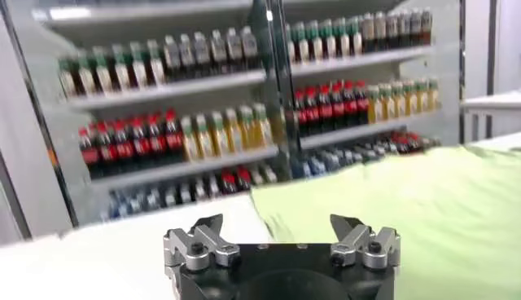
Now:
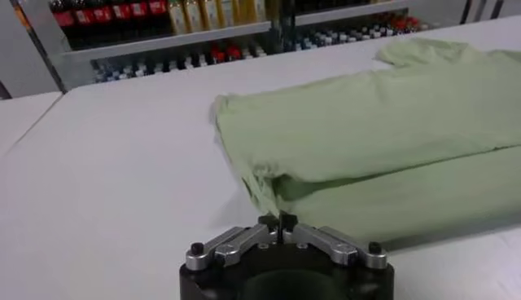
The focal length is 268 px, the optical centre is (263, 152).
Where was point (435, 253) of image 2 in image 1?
out of view
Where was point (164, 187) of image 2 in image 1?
out of view
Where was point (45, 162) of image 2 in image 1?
out of view
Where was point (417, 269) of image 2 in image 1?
out of view
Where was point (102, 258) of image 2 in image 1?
out of view
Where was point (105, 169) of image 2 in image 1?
out of view
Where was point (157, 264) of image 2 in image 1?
out of view
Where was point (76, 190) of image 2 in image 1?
out of view
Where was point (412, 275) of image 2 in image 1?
out of view
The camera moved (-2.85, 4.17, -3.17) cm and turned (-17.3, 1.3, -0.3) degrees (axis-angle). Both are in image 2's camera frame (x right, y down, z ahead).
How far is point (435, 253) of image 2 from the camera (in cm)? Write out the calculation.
In image 1: out of view, so can't triangulate
Estimated depth ≈ 22.0 cm
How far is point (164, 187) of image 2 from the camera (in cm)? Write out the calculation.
In image 1: out of view, so can't triangulate
Estimated depth ≈ 29.2 cm
